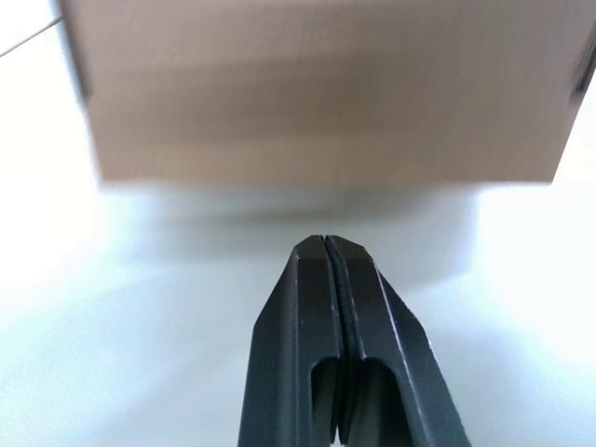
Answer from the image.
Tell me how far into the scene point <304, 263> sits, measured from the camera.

7.6 cm

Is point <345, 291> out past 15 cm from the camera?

no

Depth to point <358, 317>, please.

6.3 cm

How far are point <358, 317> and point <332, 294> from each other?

0.7 cm

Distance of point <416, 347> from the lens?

6.0 cm

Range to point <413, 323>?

6.4 cm

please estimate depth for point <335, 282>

7.1 cm

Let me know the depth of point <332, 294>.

6.7 cm

